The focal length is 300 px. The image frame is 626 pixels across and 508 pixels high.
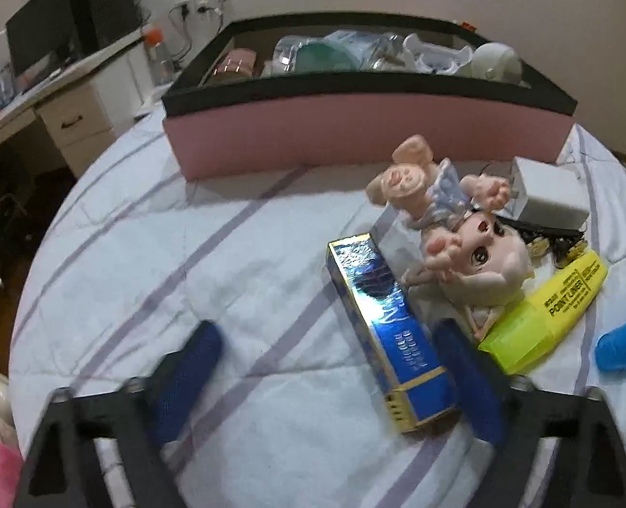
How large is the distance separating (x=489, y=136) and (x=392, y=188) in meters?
0.12

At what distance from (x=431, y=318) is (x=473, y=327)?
0.02m

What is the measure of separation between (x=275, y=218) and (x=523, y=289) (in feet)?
0.41

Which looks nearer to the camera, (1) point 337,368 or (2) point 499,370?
(2) point 499,370

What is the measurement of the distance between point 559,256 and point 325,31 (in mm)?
320

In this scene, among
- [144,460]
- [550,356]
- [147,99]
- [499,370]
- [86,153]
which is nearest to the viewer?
[144,460]

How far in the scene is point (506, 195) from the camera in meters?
0.09

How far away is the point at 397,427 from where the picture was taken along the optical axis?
86 millimetres

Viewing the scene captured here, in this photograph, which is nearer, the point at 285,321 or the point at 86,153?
the point at 285,321

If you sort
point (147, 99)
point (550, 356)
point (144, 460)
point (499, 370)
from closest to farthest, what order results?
1. point (144, 460)
2. point (499, 370)
3. point (550, 356)
4. point (147, 99)

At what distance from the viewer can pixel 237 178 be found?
0.540ft

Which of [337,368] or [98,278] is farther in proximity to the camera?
[98,278]

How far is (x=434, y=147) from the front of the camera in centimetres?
16.1

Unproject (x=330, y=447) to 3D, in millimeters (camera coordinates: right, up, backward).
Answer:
(5, -64, -83)

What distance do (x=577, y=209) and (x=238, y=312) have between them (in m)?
0.19

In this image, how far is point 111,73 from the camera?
0.67 m

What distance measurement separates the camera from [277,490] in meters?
0.07

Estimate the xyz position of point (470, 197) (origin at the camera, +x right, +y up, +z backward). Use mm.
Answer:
(59, 21, -99)

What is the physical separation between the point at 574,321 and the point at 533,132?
0.429ft

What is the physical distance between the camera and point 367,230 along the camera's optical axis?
136mm

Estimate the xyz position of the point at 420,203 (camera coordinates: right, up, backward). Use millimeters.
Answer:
(36, 17, -95)

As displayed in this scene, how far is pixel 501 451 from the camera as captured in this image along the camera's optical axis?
44 mm

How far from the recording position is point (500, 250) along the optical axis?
3.65 inches
